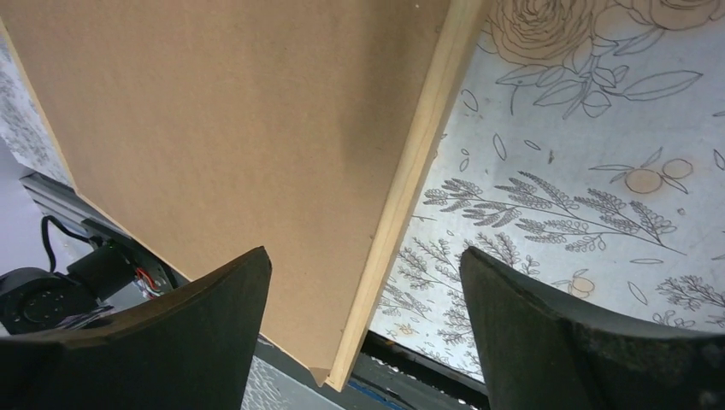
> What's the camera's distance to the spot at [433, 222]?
roughly 207 mm
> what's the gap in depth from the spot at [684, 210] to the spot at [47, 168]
roughly 381 mm
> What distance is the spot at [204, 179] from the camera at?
roughly 278 mm
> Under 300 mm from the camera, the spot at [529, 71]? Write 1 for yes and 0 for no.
1
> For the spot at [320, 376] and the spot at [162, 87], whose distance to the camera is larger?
the spot at [320, 376]
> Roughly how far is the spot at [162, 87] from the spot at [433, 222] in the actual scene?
roughly 200 mm
